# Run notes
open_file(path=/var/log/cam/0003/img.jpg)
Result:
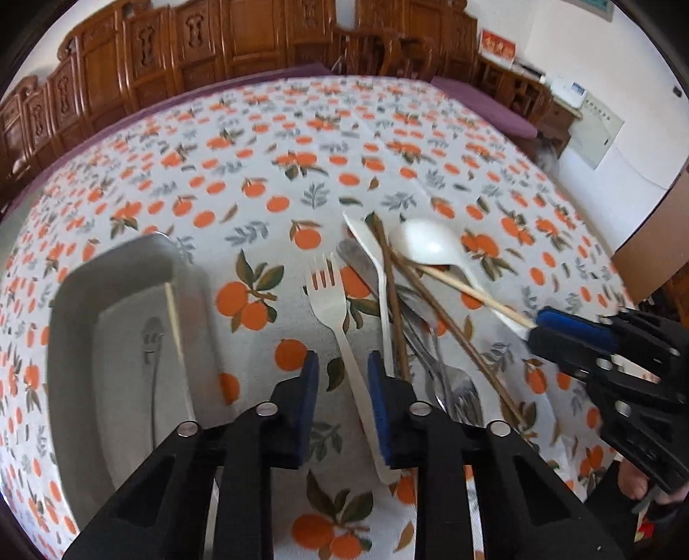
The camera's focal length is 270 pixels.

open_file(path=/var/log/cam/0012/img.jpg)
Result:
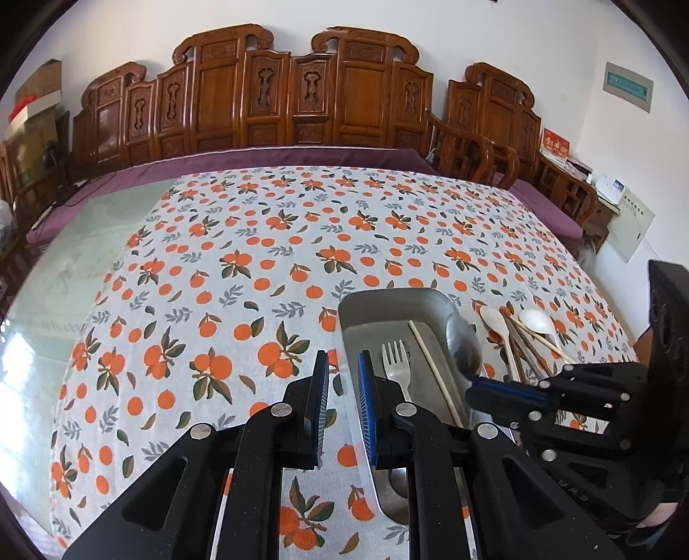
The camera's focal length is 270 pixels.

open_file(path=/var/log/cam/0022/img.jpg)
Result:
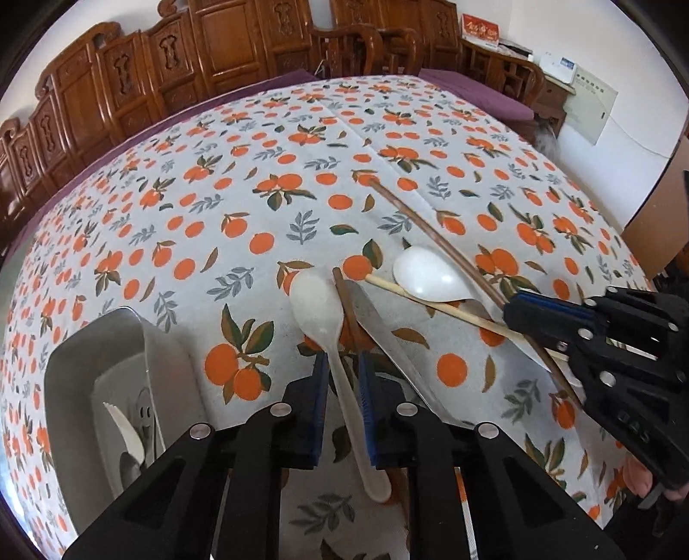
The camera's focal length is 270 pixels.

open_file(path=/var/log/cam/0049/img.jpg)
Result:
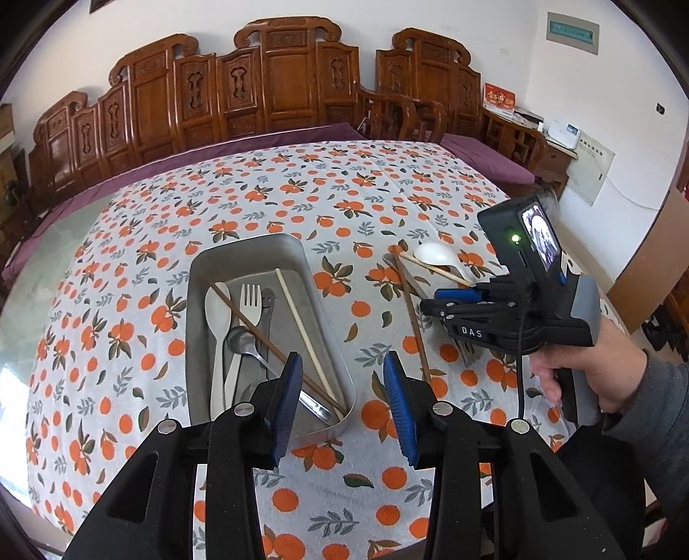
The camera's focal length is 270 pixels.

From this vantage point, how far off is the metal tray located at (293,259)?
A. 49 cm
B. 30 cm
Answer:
B. 30 cm
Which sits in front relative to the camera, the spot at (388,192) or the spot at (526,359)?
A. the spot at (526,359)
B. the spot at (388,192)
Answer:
A. the spot at (526,359)
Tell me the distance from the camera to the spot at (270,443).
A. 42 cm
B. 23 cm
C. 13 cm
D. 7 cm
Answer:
D. 7 cm
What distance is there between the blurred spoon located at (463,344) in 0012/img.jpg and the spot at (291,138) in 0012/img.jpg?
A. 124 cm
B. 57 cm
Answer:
A. 124 cm
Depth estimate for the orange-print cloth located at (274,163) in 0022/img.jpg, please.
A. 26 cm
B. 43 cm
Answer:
A. 26 cm
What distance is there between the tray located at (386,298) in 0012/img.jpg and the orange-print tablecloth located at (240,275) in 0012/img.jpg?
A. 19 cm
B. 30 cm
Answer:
A. 19 cm
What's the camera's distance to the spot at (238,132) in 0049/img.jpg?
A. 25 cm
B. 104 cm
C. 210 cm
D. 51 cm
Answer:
B. 104 cm
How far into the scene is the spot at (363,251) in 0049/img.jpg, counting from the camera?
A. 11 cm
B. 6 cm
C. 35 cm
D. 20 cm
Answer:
C. 35 cm
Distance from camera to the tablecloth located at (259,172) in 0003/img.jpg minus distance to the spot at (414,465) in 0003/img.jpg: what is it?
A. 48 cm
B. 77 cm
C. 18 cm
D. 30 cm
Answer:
C. 18 cm
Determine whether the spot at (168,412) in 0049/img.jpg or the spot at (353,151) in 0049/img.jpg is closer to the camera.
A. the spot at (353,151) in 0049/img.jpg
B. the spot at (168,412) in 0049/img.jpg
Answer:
B. the spot at (168,412) in 0049/img.jpg
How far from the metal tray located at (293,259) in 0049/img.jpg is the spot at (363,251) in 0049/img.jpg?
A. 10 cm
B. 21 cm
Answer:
A. 10 cm
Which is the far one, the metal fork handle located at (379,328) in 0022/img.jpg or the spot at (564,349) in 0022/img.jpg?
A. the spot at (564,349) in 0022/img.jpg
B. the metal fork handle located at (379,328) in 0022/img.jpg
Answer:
B. the metal fork handle located at (379,328) in 0022/img.jpg
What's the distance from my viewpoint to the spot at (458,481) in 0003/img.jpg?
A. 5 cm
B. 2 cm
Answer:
A. 5 cm
